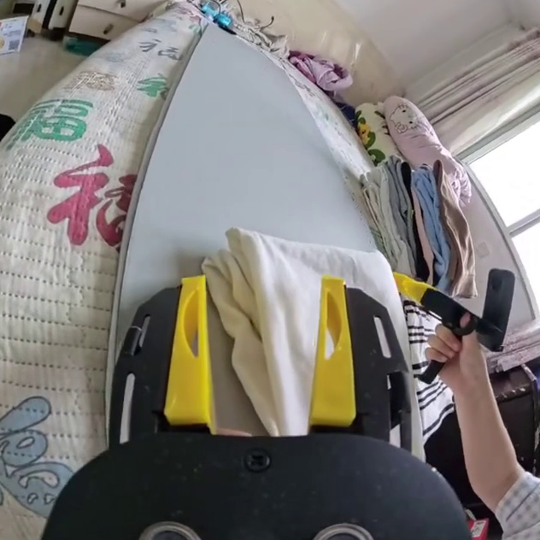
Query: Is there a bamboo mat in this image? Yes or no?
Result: no
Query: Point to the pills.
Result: can't see any pills
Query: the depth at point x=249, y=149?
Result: about 13.5 inches
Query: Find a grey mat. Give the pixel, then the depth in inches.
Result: x=226, y=136, 12.4 inches
